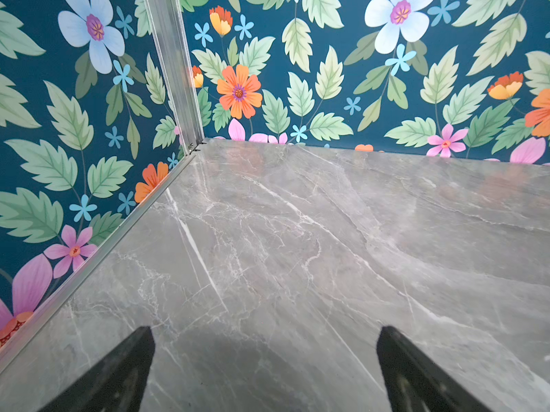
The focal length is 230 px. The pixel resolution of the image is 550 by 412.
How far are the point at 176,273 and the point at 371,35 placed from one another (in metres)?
0.40

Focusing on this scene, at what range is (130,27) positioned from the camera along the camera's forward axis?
321 millimetres

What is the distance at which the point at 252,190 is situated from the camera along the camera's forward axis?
0.33 m

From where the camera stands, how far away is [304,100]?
410 millimetres

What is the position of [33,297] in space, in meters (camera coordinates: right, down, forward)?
(-0.260, 0.092, 0.239)

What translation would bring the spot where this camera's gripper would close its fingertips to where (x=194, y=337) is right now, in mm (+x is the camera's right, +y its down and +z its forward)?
(-61, 47, 87)

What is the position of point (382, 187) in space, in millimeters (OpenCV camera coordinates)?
(154, -25, 336)

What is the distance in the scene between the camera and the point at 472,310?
0.20 metres

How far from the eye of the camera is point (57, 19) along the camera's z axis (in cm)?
23.6

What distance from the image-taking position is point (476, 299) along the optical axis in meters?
0.21

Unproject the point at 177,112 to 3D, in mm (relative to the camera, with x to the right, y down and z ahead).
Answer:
(-183, -164, 426)

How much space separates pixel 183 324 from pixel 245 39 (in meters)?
0.40

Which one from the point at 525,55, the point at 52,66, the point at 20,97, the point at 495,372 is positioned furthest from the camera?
the point at 525,55

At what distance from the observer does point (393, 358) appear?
2.91 inches

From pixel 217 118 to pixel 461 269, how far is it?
17.47 inches

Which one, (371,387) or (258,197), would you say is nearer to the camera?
(371,387)

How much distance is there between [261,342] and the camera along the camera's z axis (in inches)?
7.05

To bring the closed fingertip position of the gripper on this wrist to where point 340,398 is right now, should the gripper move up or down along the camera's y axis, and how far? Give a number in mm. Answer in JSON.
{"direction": "down", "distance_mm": 68}

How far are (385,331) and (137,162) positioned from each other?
0.39 meters

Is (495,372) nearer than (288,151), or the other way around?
(495,372)

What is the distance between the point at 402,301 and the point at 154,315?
0.21 metres

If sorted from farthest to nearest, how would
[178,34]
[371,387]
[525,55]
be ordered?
[178,34] > [525,55] > [371,387]

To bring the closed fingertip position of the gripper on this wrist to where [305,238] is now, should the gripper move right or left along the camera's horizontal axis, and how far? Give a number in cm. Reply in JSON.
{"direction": "right", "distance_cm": 3.6}

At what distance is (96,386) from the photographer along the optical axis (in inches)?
2.48

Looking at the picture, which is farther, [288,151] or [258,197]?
[288,151]

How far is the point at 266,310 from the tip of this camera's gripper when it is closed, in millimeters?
109

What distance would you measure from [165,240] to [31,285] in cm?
14.3
